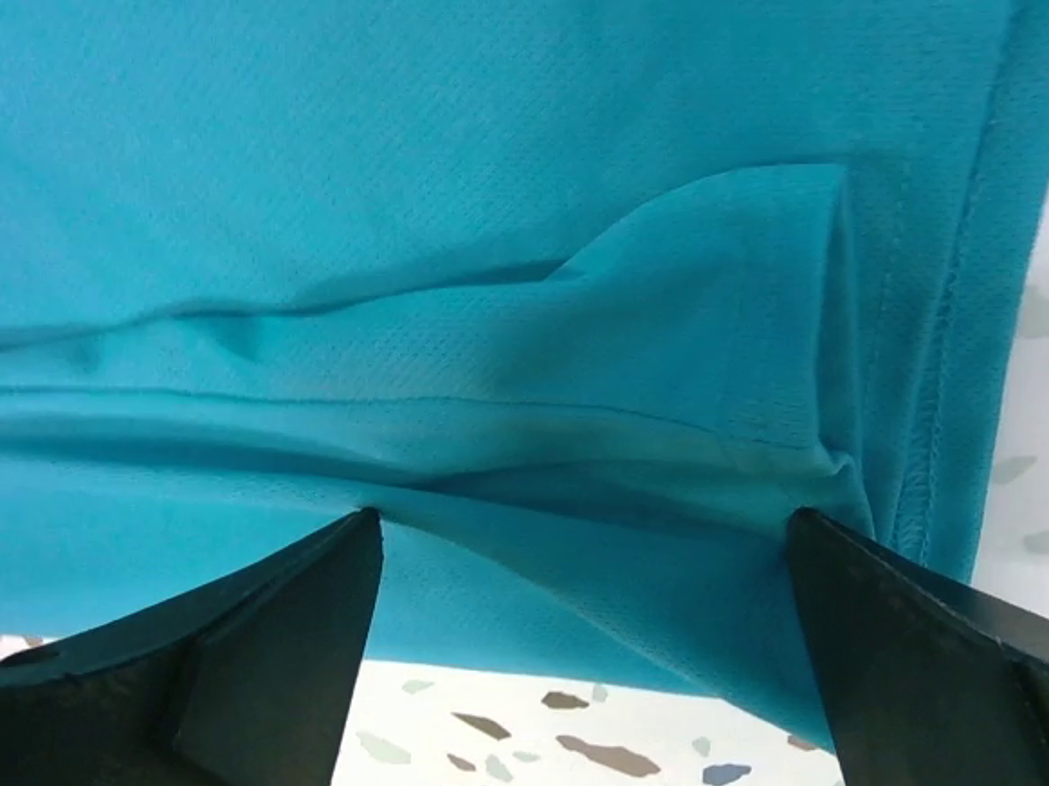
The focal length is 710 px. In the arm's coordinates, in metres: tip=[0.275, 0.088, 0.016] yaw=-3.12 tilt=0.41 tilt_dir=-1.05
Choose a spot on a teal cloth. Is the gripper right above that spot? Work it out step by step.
Teal cloth: at (586, 287)
Going straight down, the gripper lands at: (584, 529)
Gap right in the image ≈ -0.001 m
Gap up in the image ≈ 0.051 m
Image right, in the arm's axes = (cos(yaw), sin(yaw)) = (cos(-3.12), sin(-3.12)) = (-1.000, -0.022)
Image up, in the arm's axes = (-sin(yaw), cos(yaw)) = (0.022, -1.000)
Move = gap right × image right + gap up × image up = -0.001 × (-1.000, -0.022) + 0.051 × (0.022, -1.000) = (0.002, -0.051) m
Goal = tip + move = (0.275, 0.088) + (0.002, -0.051) = (0.277, 0.037) m
Distance to move = √(0.002² + (-0.051)²) = 0.051 m
Lined up (within 0.02 m)? 0.051 ≥ 0.02, so no
